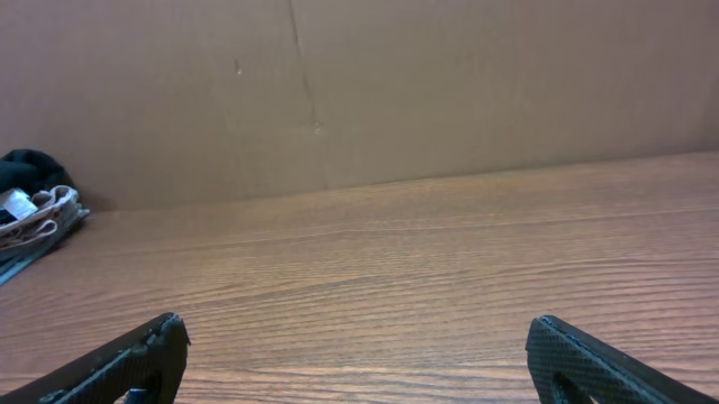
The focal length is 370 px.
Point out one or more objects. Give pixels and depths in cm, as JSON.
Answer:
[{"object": "clothes", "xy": [24, 170], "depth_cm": 55.4}, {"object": "brown cardboard wall", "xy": [451, 91], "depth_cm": 55.3}]

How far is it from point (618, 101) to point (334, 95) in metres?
0.43

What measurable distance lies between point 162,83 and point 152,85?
0.02m

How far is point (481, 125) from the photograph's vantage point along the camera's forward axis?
576mm

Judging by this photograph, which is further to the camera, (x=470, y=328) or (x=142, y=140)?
(x=142, y=140)

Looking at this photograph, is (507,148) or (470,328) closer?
(470,328)

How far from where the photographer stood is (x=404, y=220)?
0.51m

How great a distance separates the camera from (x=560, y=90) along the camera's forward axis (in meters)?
0.54

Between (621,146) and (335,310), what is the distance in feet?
1.74

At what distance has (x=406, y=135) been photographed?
59.1 cm

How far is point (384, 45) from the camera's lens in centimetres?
52.7

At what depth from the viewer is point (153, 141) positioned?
0.63 metres

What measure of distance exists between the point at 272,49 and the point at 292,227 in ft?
0.87

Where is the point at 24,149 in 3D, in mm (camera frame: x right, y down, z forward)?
(-566, -86, 615)

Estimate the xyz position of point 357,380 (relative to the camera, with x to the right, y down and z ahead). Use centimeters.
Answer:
(0.1, 14.6, 29.3)

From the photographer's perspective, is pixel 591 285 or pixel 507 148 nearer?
pixel 591 285

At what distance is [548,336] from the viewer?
0.09 m

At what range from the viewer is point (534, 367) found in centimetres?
9.3
